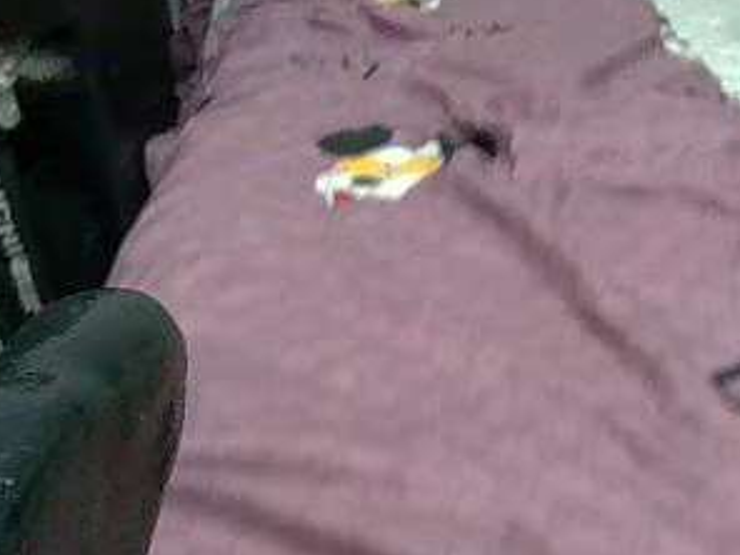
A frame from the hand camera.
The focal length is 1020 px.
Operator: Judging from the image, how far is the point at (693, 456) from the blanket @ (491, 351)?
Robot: around 12 centimeters
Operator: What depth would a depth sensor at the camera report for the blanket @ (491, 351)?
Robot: around 45 centimeters
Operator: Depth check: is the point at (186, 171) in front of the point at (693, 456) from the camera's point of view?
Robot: nope
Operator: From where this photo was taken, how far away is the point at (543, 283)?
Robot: around 50 centimeters
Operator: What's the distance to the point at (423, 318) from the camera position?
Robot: around 48 centimeters
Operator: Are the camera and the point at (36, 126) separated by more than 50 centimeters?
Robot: yep
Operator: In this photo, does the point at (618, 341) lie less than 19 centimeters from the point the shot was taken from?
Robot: nope
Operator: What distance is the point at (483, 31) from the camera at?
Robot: around 93 centimeters
